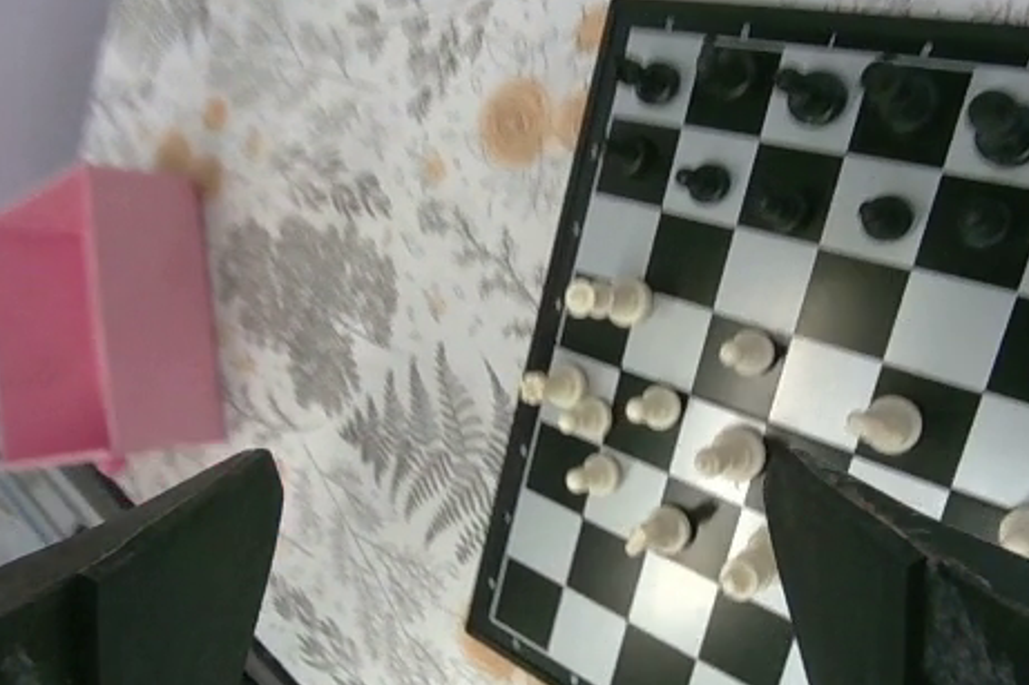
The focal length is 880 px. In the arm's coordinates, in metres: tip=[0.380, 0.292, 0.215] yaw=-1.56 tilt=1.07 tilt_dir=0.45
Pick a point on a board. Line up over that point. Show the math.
Board: pixel (655, 670)
Going straight down, the gripper lands at: (855, 439)
Gap right in the image ≈ -0.081 m
Gap up in the image ≈ -0.092 m
Image right, in the arm's axes = (cos(yaw), sin(yaw)) = (cos(-1.56), sin(-1.56)) = (0.011, -1.000)
Image up, in the arm's axes = (-sin(yaw), cos(yaw)) = (1.000, 0.011)
Move = gap right * image right + gap up * image up = -0.081 * (0.011, -1.000) + (-0.092) * (1.000, 0.011) = (-0.093, 0.080) m
New position = tip + move = (0.380, 0.292) + (-0.093, 0.080) = (0.287, 0.372) m
Length of the move = sqrt((-0.093)^2 + 0.080^2) = 0.123 m
Already lined up (within 0.02 m)? 0.123 >= 0.02, so no
